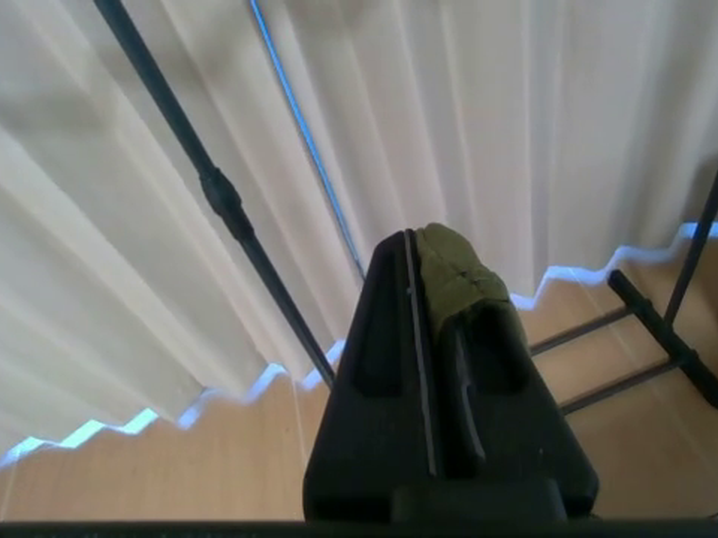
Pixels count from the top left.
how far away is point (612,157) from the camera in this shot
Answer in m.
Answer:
0.971 m.
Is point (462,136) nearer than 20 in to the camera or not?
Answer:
Nope.
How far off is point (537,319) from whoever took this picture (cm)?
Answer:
123.9 cm.
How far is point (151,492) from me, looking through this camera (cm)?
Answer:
125.5 cm.
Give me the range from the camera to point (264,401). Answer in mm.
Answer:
1320 mm.
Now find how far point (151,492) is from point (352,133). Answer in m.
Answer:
1.037 m.
